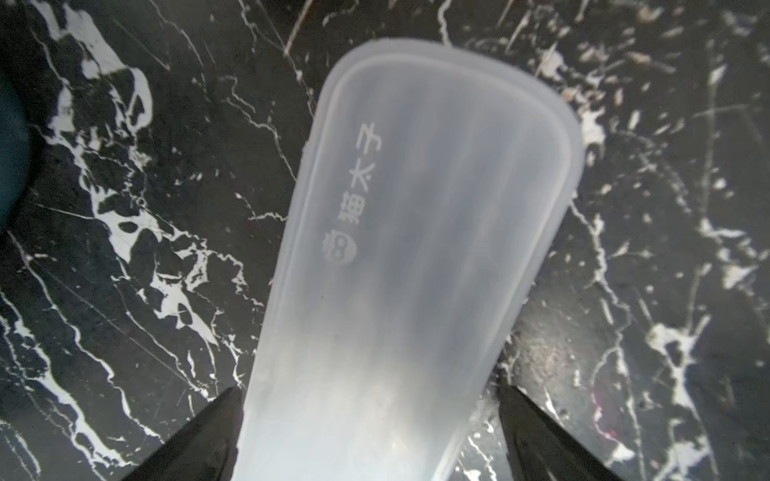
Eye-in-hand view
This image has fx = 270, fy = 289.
The range from the camera to the small printed logo seen at [338, 246] is 10 cm.
